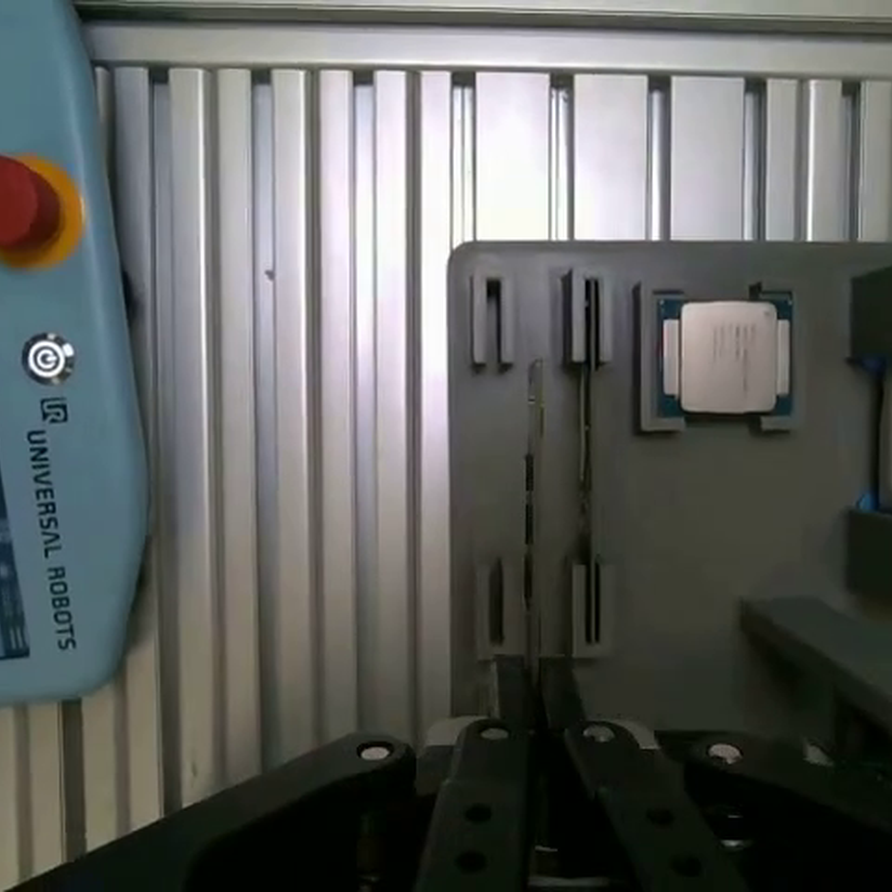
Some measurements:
- Which side of the image, left or right, is nearer to the square silver processor?
- Right.
- Passing an item from the spot of the square silver processor to the spot of the light-blue plastic teach pendant, which image direction does it move: left or right?
- Left.
- Which way should the light-blue plastic teach pendant slide to reach the farther side edge of the photo, left or right?
- Right.
